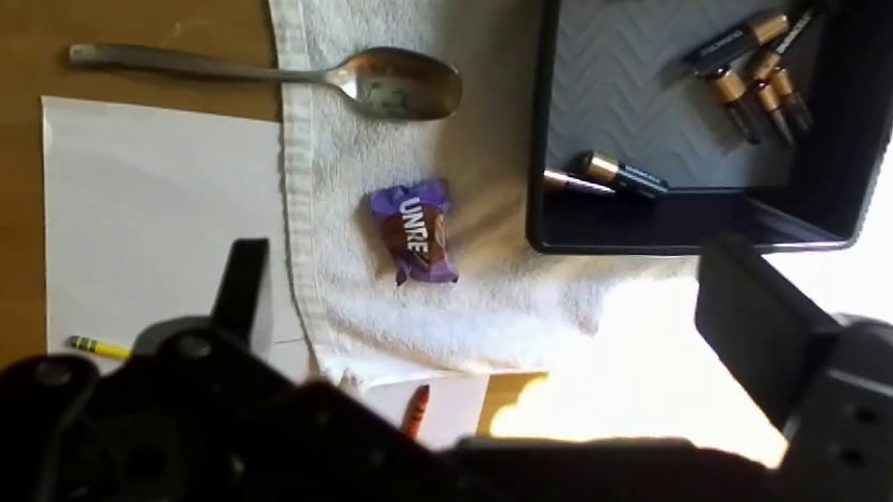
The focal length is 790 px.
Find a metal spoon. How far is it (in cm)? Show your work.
Pixel: (401, 85)
Endpoints: (70, 48), (462, 91)
Apparent size = sqrt((462 - 70)^2 + (91 - 48)^2) = 394 px
Actual size ≈ 20.9 cm
Depth = focal length * actual size / apparent size = 790 * 20.9 / 394 = 41.9 cm
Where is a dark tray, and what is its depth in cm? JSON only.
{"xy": [544, 85], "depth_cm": 37.5}
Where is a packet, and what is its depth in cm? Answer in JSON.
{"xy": [417, 231], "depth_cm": 43.7}
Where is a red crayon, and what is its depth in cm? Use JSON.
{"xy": [417, 410], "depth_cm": 51.5}
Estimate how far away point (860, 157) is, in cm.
38.3
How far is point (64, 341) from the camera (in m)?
0.499
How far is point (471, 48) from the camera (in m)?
0.417
